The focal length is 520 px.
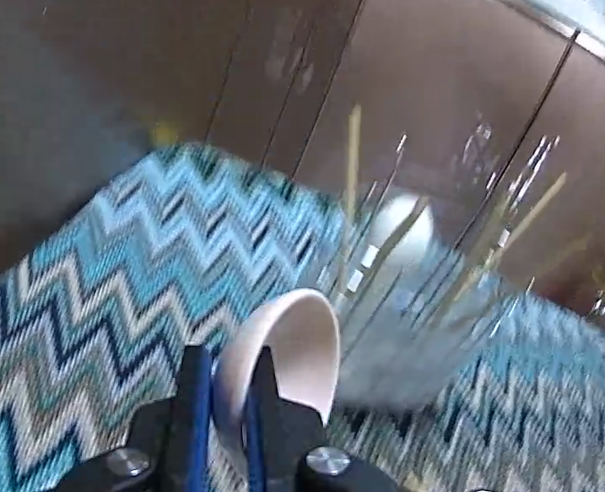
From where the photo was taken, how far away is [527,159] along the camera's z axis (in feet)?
3.53

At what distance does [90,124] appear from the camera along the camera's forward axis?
379 mm

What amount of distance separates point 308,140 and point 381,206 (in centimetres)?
96.6

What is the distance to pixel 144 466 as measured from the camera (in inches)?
3.04

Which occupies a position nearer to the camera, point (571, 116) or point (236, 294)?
point (236, 294)

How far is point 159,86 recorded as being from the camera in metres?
0.45

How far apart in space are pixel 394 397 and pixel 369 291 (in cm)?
10.8

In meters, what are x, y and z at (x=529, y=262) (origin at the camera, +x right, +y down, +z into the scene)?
(0.557, 0.043, 1.182)

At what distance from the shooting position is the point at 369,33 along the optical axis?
1.07 m

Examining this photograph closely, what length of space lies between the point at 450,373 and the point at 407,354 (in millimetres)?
52

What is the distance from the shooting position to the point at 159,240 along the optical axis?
1.365ft

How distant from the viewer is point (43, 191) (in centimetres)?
36.5

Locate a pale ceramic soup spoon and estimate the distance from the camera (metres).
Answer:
(291, 348), 0.139 metres

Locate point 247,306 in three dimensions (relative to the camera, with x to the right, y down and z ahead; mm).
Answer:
(-42, 47, 400)

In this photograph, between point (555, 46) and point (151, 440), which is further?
point (555, 46)

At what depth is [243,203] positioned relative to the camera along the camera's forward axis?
49.8 centimetres

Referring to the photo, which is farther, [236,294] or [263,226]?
[263,226]

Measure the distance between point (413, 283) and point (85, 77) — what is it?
0.878 ft

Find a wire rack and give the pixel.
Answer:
(413, 323)
